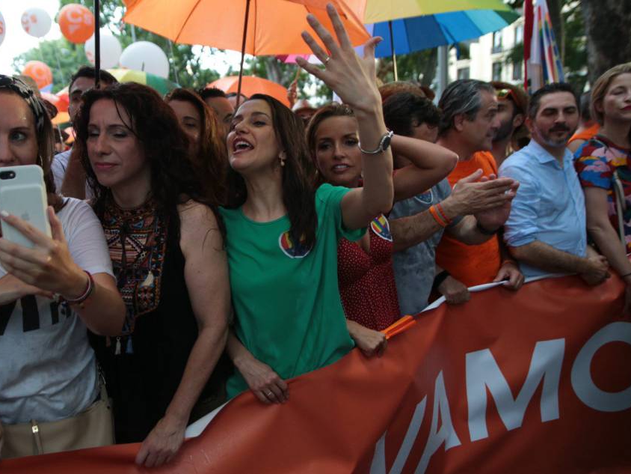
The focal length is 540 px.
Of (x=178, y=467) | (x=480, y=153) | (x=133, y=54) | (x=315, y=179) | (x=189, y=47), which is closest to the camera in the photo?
(x=178, y=467)

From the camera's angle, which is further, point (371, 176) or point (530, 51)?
point (530, 51)

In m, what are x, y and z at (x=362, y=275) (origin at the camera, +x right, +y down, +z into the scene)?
(0.21, 0.17, 2.44)

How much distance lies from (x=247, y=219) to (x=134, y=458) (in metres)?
0.97

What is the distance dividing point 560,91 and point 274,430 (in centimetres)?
268

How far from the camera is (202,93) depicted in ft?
15.4

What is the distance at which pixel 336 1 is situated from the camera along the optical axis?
2.59 metres

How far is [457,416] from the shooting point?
8.75ft

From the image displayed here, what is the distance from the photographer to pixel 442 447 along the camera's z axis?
8.48 feet

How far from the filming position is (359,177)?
2.80m

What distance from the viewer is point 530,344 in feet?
9.48

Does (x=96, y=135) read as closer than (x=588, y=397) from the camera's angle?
Yes

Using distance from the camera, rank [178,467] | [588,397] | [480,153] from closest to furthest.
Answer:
1. [178,467]
2. [588,397]
3. [480,153]

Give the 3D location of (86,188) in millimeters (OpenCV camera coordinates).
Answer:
(-1267, -269, 2944)

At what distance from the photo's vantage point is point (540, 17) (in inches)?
201

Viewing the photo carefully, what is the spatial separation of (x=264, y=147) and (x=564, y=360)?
6.49 ft

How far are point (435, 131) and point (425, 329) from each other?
1.12 meters

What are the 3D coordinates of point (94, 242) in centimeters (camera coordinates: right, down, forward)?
(-73, 2, 176)

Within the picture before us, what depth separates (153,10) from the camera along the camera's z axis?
12.8ft

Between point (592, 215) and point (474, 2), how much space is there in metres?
1.82

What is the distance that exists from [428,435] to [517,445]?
0.66 metres

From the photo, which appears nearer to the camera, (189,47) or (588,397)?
(588,397)

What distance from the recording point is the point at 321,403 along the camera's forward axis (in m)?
2.16
